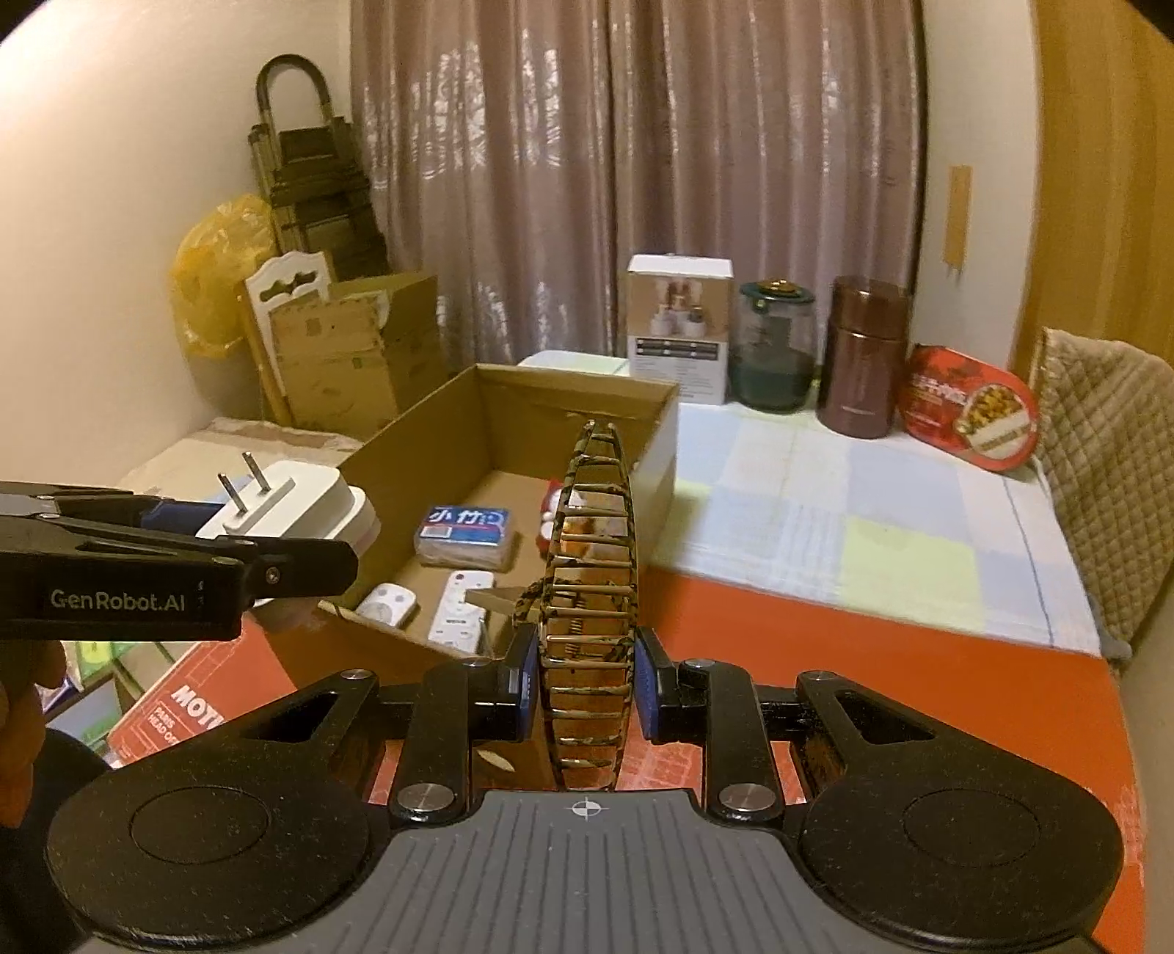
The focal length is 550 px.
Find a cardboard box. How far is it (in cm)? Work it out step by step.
Location: (679, 296)
Edge pixels: (626, 325), (727, 332)
Span in pixels = sqrt((727 - 626)^2 + (332 - 325)^2) = 101 px
True span: about 13.2 cm
Distance = focal length * true span / span in pixels = 550 * 13.2 / 101 = 71.9 cm
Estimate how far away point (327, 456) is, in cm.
124.0
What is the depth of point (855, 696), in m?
0.078
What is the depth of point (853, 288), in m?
0.579
